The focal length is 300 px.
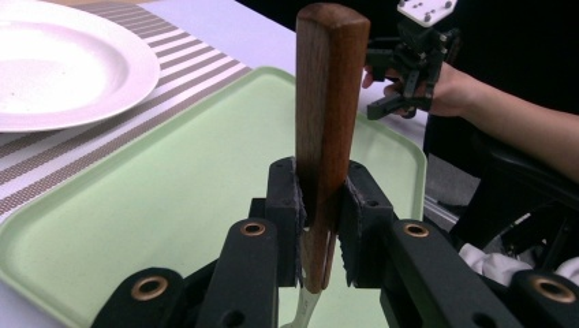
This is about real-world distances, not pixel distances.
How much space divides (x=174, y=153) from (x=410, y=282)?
0.254 metres

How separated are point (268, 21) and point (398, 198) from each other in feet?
1.530

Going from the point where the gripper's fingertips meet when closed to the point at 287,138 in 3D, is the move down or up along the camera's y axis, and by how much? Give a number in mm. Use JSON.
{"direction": "up", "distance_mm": 37}

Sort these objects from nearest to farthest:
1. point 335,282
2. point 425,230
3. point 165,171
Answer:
1. point 425,230
2. point 335,282
3. point 165,171

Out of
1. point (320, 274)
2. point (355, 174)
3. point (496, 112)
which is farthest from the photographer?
point (496, 112)

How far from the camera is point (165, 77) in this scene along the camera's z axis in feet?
1.178

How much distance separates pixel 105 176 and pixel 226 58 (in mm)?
273

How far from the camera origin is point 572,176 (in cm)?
38.7

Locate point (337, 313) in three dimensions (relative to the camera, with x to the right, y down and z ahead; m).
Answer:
(0.036, 0.111, 0.220)

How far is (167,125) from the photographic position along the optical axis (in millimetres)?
283

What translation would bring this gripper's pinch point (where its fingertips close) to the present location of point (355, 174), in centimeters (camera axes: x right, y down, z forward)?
(1.2, -0.4, -1.8)

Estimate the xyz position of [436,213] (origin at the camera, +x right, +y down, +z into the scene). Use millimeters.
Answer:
(672, 227, 1353)

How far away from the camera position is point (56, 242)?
0.623 ft

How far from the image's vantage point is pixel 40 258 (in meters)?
0.181

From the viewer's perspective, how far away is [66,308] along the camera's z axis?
16.8cm

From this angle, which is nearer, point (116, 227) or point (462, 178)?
point (116, 227)

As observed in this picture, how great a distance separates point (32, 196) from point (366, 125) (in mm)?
375

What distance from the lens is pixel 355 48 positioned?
2.64 inches

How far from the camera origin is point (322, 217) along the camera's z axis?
0.094 m

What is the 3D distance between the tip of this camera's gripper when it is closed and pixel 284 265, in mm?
40

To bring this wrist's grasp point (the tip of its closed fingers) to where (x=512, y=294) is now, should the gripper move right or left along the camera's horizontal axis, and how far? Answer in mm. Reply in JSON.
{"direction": "right", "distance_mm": 35}

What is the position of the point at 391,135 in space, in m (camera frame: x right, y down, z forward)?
(0.145, -0.040, 0.423)

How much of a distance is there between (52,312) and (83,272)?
0.093 feet

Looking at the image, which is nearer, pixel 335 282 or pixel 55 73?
pixel 335 282

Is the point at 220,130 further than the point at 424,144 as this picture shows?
No

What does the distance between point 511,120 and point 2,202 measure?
0.536 metres

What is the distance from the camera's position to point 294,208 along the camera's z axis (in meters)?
0.079
